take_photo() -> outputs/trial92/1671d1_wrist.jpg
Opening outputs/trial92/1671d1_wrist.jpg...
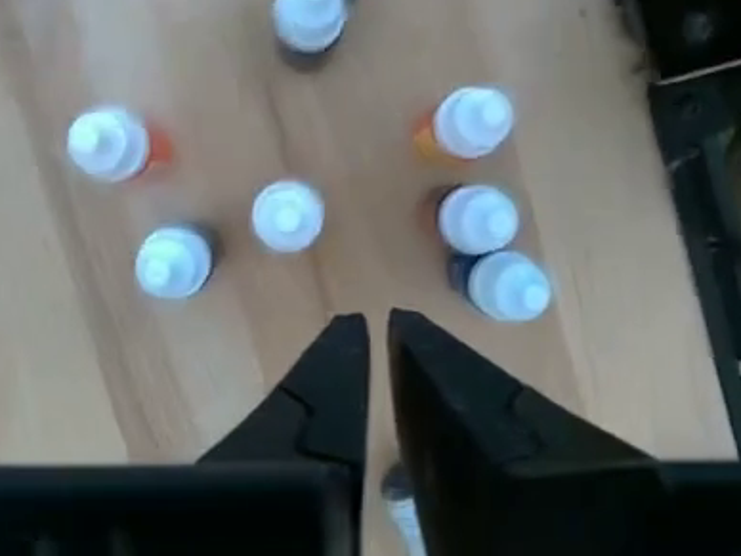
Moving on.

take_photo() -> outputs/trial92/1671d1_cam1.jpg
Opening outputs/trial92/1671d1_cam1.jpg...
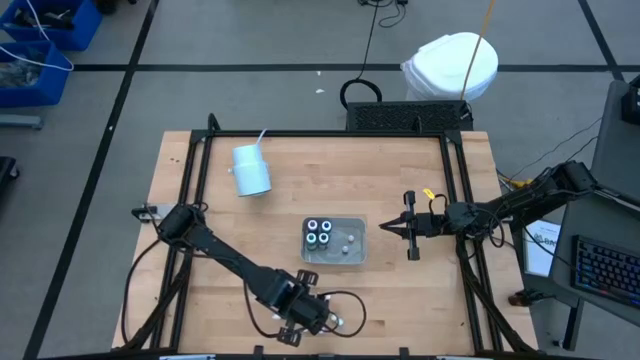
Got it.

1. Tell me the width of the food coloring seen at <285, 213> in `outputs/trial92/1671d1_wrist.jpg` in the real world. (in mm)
18 mm.
